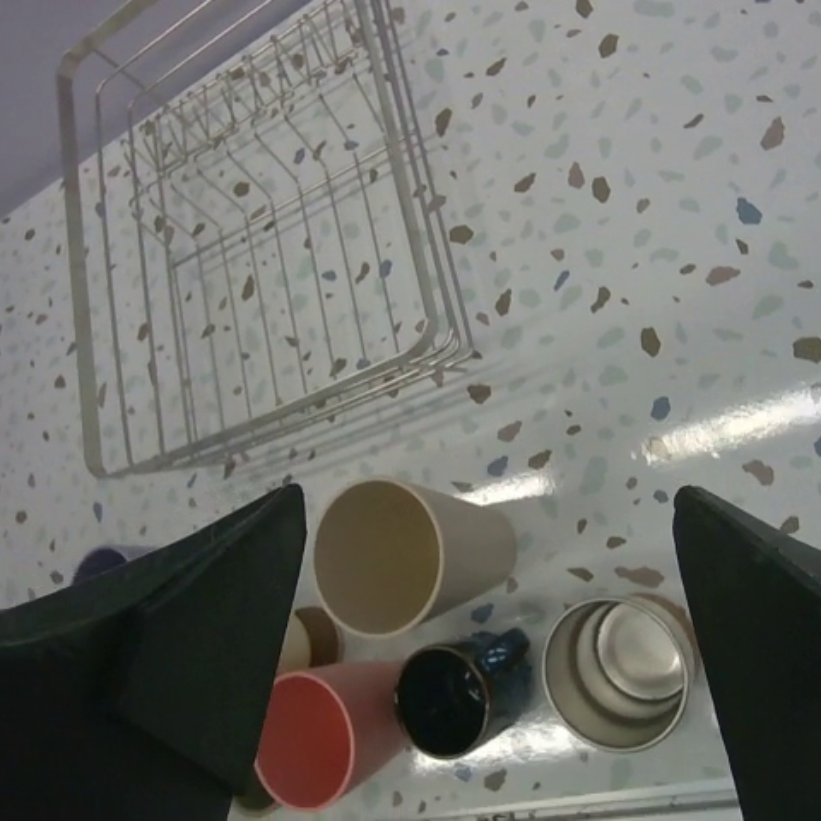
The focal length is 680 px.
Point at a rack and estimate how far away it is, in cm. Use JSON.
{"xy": [265, 286], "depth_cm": 60.1}
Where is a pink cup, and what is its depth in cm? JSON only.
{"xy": [330, 734], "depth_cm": 44.5}
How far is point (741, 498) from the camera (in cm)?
40.9
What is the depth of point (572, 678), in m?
0.38
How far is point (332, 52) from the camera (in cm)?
60.7
